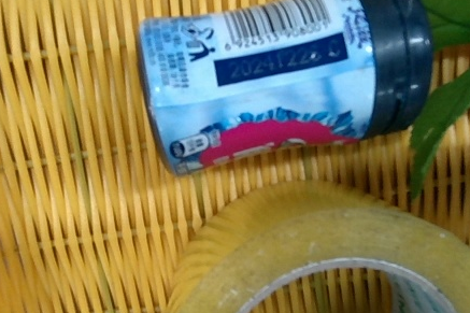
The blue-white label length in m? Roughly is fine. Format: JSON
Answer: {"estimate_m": 0.06}
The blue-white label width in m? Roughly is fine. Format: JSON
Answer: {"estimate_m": 0.04}
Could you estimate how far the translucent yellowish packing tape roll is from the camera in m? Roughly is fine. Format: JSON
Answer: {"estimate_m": 0.12}
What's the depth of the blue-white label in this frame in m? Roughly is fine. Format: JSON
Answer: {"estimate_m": 0.11}
